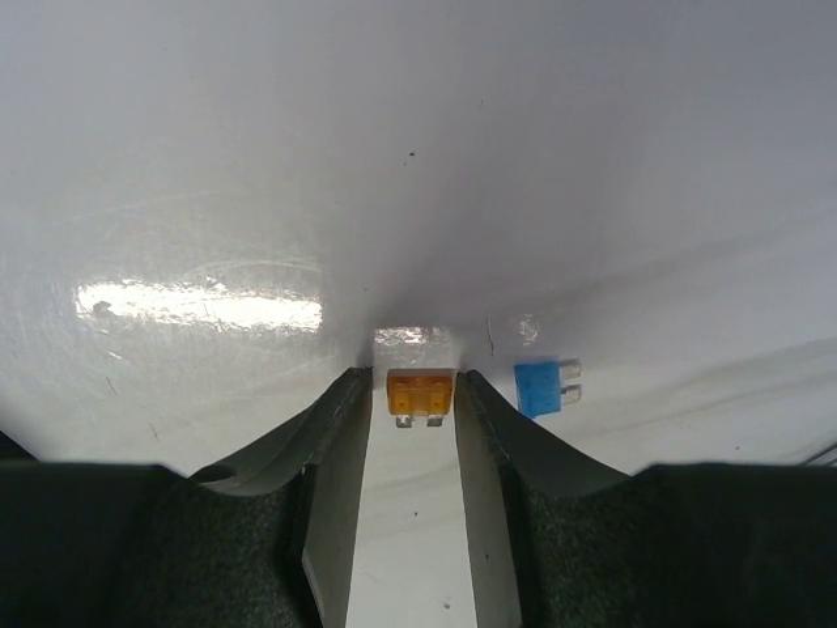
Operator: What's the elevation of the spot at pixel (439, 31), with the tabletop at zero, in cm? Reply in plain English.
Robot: Its height is 0.0 cm.
